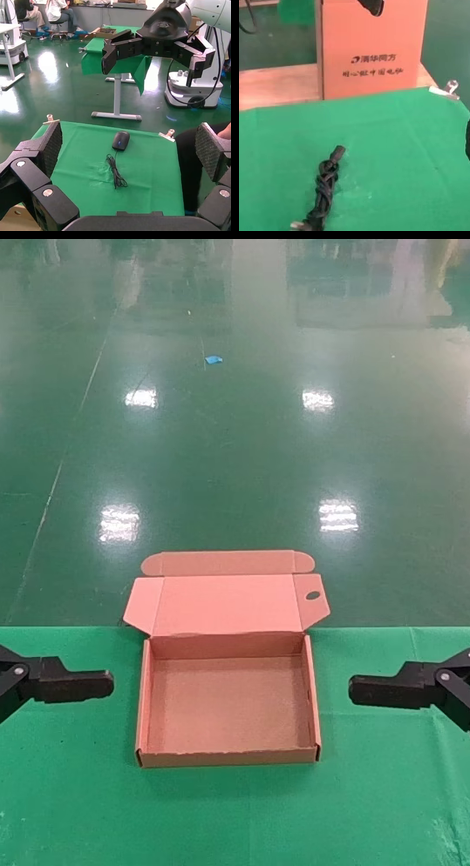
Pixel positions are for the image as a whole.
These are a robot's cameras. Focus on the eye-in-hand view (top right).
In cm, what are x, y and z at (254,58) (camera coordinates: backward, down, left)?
(-228.0, -33.1, 58.1)

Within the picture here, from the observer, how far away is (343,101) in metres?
0.98

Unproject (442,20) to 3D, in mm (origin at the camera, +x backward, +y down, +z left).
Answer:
(-2319, -536, -490)

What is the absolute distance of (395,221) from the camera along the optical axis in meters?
0.71

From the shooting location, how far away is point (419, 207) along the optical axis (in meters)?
0.73

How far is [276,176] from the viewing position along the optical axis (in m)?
0.78

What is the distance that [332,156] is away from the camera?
2.652 ft

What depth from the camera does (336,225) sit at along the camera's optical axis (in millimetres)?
697

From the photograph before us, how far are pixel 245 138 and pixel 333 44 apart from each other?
71.1cm

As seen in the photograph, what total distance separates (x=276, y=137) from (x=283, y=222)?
0.744ft

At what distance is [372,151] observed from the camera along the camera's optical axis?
33.31 inches

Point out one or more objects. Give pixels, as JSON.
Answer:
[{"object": "cord", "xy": [320, 190]}]

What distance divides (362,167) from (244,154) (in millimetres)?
245

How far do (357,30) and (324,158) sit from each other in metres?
0.74

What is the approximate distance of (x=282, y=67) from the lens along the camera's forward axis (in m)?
2.21
